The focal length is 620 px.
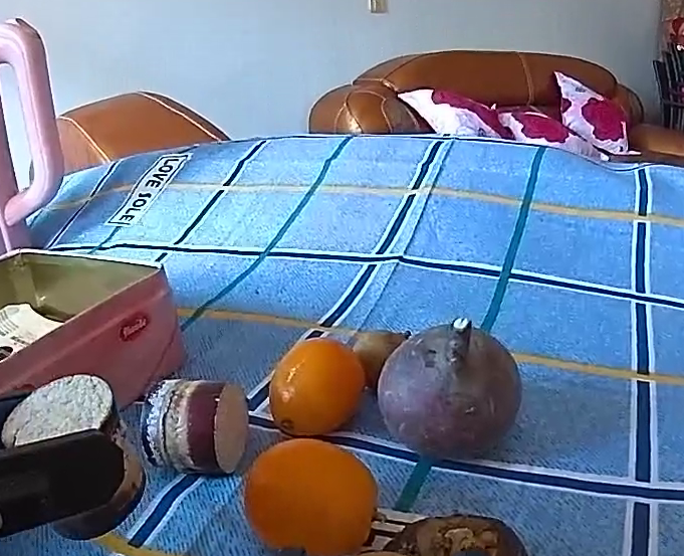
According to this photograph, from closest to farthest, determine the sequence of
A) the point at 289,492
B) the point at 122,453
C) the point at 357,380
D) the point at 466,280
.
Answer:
the point at 122,453, the point at 289,492, the point at 357,380, the point at 466,280

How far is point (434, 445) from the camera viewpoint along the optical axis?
196 mm

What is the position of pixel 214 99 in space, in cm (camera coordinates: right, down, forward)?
(-52.9, -76.0, 247.6)

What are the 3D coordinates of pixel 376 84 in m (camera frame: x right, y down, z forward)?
(0.137, -0.844, 2.593)

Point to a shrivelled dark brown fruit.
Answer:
[487,547]

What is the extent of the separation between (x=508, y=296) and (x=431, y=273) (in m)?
0.047

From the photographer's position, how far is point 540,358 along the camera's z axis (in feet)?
0.878

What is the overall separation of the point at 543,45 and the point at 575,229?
10.985ft

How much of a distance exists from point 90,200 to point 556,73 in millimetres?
2989

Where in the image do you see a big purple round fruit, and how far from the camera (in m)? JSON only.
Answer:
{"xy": [449, 391], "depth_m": 0.191}

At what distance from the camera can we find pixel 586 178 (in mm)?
400

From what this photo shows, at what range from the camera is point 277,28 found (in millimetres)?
2525

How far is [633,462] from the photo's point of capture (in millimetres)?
196

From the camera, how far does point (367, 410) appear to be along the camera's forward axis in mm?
237

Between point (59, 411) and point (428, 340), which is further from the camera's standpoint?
point (428, 340)

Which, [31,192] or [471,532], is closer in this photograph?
[471,532]

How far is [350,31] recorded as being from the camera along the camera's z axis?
8.843 feet

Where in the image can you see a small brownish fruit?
[379, 345]

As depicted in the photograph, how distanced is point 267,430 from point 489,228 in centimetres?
21.1

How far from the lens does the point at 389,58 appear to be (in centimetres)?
283.8
